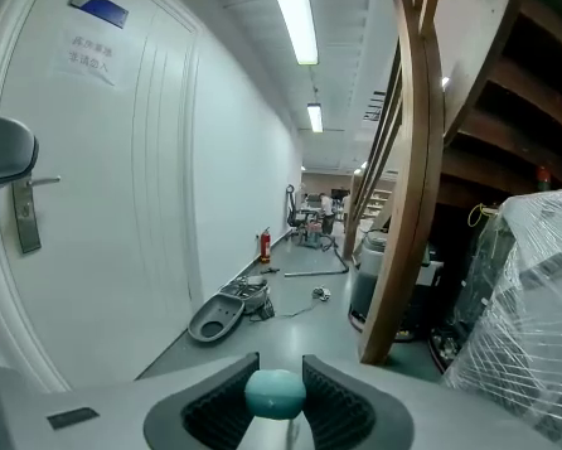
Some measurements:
Question: How far does the surface at (287, 121) lie from the point of view of this shot?
Answer: The distance between the lens and the surface at (287, 121) is 13.7 ft.

Question: How far does the surface at (195, 264) lie from the point of view of this shot?
Answer: The distance between the lens and the surface at (195, 264) is 4.6 ft.

Question: How far does the surface at (263, 139) lie from the point of view of this shot?
Answer: The distance between the lens and the surface at (263, 139) is 9.5 ft.

Question: How far does the surface at (292, 131) lie from the point of view of this shot?
Answer: The distance between the lens and the surface at (292, 131) is 15.5 ft.

Question: How far does the surface at (344, 252) lie from the point of view of this shot?
Answer: The distance between the lens and the surface at (344, 252) is 11.5 ft.

Question: How far does the surface at (134, 136) lie from the point of view of this shot?
Answer: The distance between the lens and the surface at (134, 136) is 2.8 ft.

Question: Checking: how far is the surface at (348, 155) from my camera right now?
Answer: The distance between the lens and the surface at (348, 155) is 16.9 ft.

Question: dist the surface at (263, 139) to the surface at (348, 155)?
Answer: Taking depth into account, the surface at (263, 139) and the surface at (348, 155) are 10.4 ft apart.

